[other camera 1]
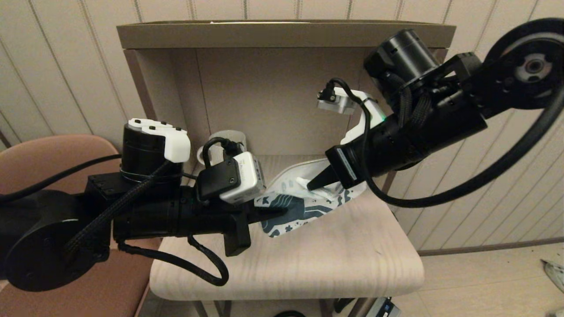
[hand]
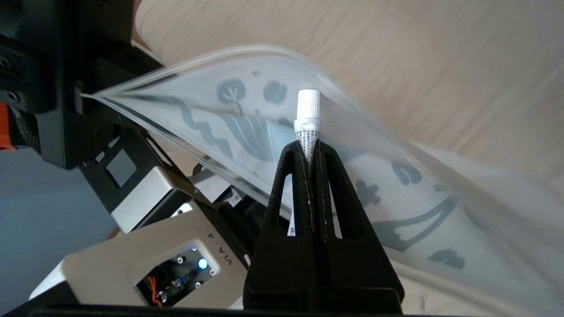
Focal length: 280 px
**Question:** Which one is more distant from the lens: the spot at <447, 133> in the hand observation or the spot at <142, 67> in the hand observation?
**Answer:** spot at <447, 133> in the hand observation

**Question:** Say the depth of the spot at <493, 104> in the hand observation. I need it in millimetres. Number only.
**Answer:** 199

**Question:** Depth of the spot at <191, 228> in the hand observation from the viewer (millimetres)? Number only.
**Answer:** 454

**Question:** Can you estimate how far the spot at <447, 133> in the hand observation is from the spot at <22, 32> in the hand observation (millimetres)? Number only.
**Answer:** 260

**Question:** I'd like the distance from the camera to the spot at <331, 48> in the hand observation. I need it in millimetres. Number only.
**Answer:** 244

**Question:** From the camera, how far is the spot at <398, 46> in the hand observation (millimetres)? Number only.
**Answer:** 224

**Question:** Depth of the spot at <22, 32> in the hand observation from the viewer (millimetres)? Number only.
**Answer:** 132

